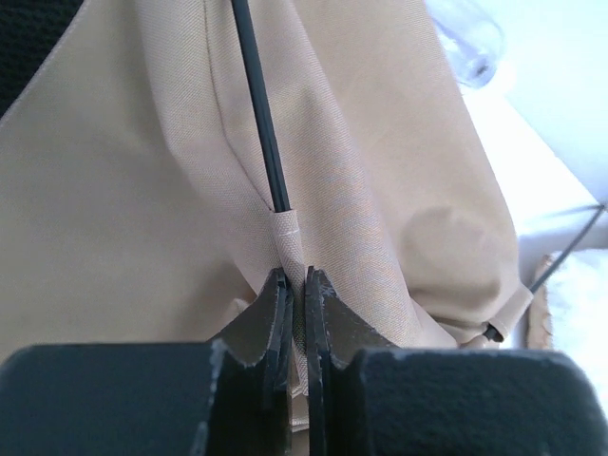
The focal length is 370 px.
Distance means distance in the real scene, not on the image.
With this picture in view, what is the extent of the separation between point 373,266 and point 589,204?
0.538m

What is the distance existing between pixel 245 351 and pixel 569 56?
397mm

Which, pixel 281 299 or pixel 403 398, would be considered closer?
pixel 403 398

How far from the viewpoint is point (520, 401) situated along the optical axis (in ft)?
0.099

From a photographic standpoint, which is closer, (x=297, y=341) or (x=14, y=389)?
(x=14, y=389)

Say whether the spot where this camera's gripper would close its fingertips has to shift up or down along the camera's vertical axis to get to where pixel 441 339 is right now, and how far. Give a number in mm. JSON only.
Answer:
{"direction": "down", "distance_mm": 44}

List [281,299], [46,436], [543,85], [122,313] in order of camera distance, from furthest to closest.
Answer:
[543,85] > [122,313] > [281,299] > [46,436]

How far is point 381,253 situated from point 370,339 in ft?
0.173

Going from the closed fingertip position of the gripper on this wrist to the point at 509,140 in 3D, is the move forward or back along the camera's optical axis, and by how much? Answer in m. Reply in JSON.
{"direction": "forward", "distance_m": 0.269}

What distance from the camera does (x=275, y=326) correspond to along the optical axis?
0.286ft

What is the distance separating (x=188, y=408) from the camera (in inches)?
1.18

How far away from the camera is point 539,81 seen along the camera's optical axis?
371mm

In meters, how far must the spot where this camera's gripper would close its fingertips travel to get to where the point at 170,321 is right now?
0.067

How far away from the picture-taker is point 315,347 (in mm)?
75

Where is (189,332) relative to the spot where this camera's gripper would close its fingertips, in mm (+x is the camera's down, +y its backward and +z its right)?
(28, -21, -52)

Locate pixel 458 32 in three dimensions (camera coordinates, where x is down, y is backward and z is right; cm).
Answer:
(-17.8, -32.7, 13.5)

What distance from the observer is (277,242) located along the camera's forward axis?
11.9 centimetres

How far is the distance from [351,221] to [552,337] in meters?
0.426

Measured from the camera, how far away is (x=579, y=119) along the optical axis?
39.9 centimetres

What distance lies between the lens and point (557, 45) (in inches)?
12.63

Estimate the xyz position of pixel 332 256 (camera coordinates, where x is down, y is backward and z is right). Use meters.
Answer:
(0.008, -0.127, 0.009)

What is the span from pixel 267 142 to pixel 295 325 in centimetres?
5.9

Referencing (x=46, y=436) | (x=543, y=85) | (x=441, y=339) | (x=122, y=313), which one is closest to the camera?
(x=46, y=436)

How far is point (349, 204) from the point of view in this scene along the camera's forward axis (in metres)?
0.127

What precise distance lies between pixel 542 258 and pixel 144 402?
1.665ft

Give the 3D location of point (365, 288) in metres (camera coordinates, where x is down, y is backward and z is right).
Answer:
(0.019, -0.127, 0.020)
